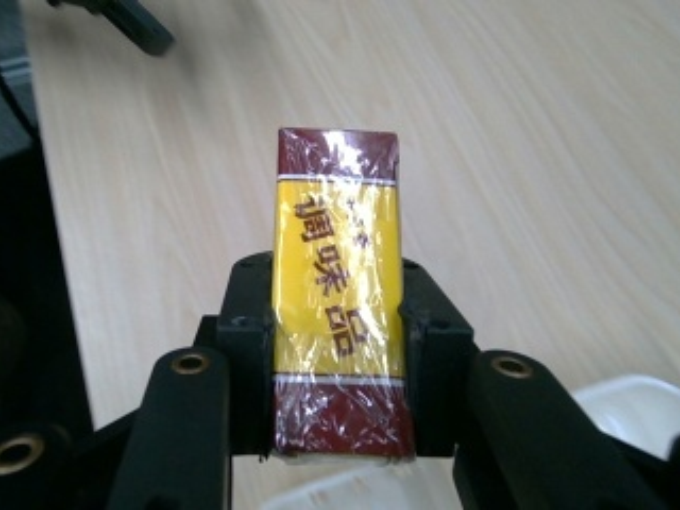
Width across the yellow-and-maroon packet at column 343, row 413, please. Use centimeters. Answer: 2.4 centimeters.
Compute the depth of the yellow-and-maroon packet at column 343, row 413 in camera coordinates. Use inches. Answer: 3.0 inches.
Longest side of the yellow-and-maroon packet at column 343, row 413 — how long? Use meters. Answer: 0.061 meters.
